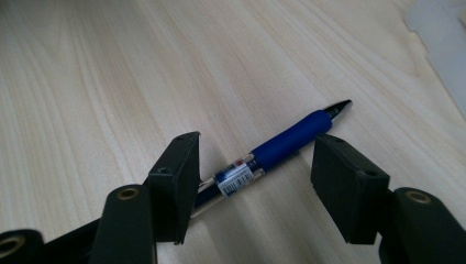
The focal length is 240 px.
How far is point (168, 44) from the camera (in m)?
0.148
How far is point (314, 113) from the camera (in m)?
0.112
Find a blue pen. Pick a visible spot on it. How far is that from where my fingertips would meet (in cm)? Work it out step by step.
Where the fingertips would meet: at (251, 145), depth ≈ 11.2 cm
Blue pen: at (250, 167), depth ≈ 10.4 cm
Forward = object depth - fingertip depth = 10.4 - 11.2 = -0.8 cm
Right of the fingertips ≈ -0.1 cm
Down from the fingertips ≈ 0.9 cm
Straight-line distance = √(forward² + right² + down²) = √((-0.8)² + (-0.1)² + 0.9²) = 1.2 cm
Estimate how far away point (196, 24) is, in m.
0.152
